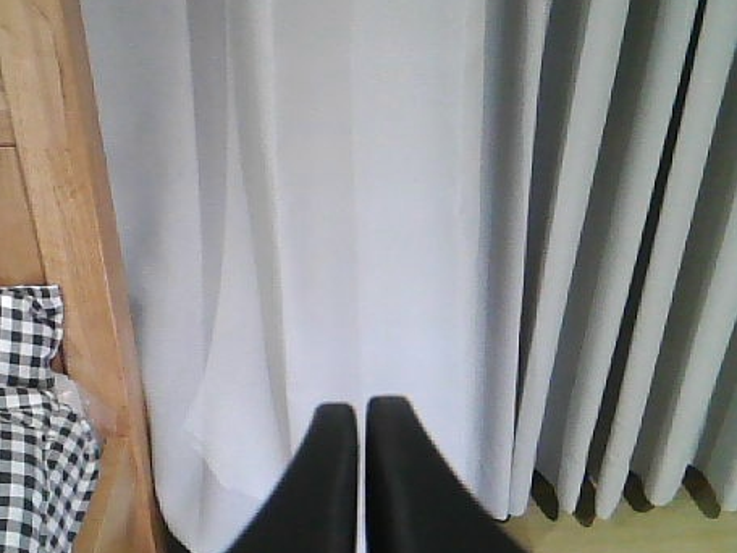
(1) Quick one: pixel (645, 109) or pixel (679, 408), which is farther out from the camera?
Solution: pixel (679, 408)
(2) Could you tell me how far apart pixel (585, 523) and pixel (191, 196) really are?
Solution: 87.0 cm
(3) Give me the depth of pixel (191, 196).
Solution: 90.7 cm
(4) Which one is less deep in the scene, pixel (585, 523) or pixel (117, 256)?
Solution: pixel (117, 256)
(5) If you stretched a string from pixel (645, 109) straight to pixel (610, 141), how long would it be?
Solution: 7.8 cm
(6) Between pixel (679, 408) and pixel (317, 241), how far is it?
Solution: 67.1 cm
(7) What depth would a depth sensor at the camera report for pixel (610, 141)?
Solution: 104.5 cm
